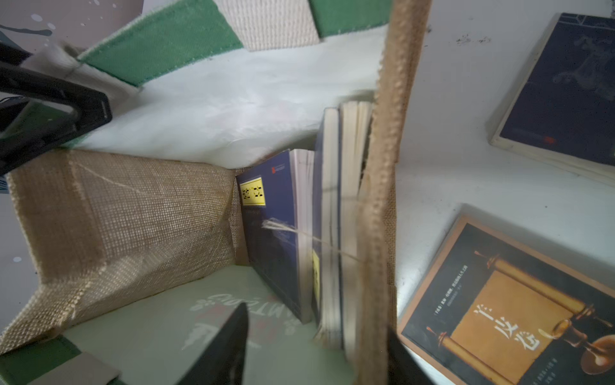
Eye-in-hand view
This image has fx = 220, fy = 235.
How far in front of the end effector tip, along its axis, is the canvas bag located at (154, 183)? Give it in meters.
around 0.133 m
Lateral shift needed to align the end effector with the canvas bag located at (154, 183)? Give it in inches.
left: 6.1 in
